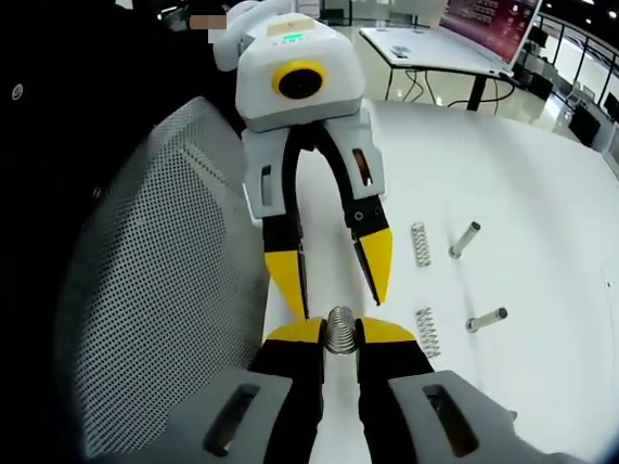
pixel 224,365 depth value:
19.8 cm
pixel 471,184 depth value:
28.2 cm
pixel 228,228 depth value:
24.7 cm
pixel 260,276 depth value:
28.2 cm
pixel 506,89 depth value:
207.0 cm
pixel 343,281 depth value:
23.4 cm
